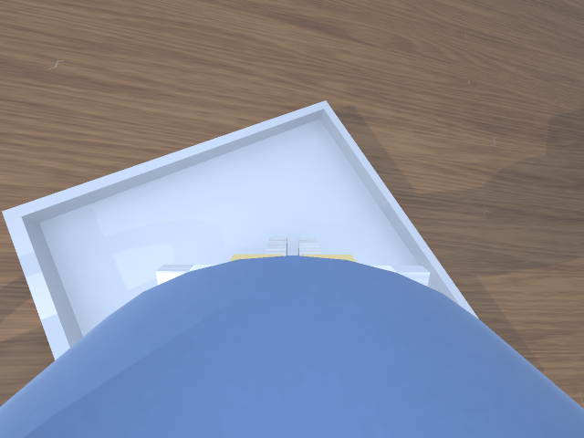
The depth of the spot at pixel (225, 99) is 16.5 centimetres.
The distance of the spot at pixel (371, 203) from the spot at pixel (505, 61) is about 26.5 centimetres.
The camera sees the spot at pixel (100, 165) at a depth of 13.3 centimetres.
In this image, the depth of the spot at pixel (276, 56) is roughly 18.8 centimetres.
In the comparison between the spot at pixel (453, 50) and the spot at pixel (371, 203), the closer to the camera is the spot at pixel (371, 203).
